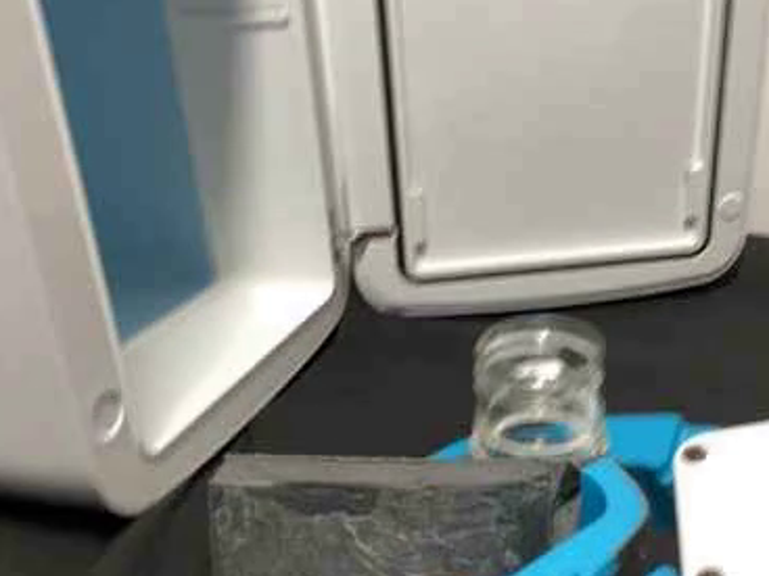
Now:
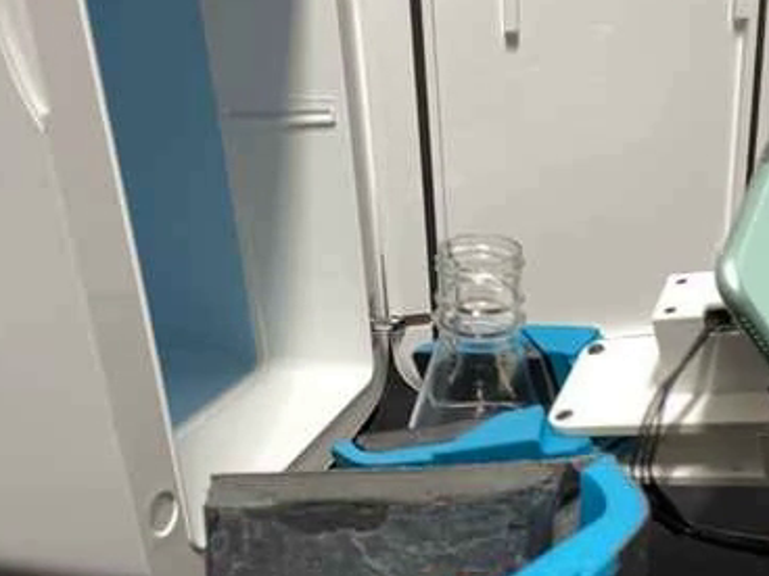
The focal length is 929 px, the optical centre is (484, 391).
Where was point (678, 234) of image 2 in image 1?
[645, 150]
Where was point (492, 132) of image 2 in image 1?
[453, 36]
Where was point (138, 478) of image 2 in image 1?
[77, 379]
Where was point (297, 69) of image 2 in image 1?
out of view
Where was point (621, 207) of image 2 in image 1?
[588, 120]
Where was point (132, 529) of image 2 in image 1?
[73, 431]
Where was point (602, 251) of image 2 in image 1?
[568, 166]
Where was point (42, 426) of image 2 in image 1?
out of view
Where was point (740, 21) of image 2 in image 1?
out of view
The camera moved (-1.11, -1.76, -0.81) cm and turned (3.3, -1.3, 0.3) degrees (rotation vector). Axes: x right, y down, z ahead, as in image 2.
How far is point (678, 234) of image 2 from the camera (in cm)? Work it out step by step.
Same point in image 1: (645, 150)
Lens distortion: small
With the camera's turn undone = (645, 150) rotated by (-3.3, 1.3, -0.3) degrees = (663, 205)
Parallax in y = 205 − 234 = -29 px
Pixels from centre = 205 − 391 = -186 px
Depth = (focal length × move down − pixels from centre × move ahead) ÷ parallax = (929 × (-1.76) − (-186) × (-0.81)) ÷ (-29) = (-1635.04 − 150.66) ÷ (-29) = -1785.7 ÷ (-29) = 61.6 cm
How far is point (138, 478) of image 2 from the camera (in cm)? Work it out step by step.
Same point in image 1: (77, 379)
Lens distortion: small
With the camera's turn undone = (77, 379) rotated by (-3.3, 1.3, -0.3) degrees = (102, 434)
Parallax in y = 434 − 478 = -44 px
Pixels from centre = 434 − 391 = 43 px
Depth = (focal length × move down − pixels from centre × move ahead) ÷ parallax = (929 × (-1.76) − 43 × (-0.81)) ÷ (-44) = (-1635.04 − (-34.83)) ÷ (-44) = -1600.21 ÷ (-44) = 36.4 cm
